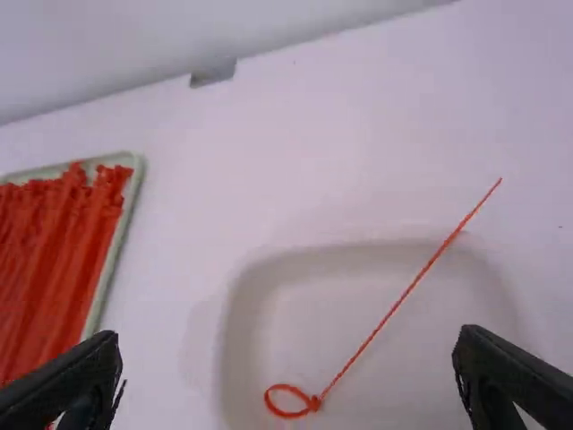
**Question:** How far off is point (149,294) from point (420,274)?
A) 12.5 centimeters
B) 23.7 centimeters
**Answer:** B

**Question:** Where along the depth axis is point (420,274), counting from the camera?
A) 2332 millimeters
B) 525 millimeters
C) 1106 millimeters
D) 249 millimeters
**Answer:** D

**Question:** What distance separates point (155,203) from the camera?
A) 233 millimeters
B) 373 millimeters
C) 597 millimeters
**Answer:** B

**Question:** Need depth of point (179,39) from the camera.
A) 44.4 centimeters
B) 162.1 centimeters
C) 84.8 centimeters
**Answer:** A

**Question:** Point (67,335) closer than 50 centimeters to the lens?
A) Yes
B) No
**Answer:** A

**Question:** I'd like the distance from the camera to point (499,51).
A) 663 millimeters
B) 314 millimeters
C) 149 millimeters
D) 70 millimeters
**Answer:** B

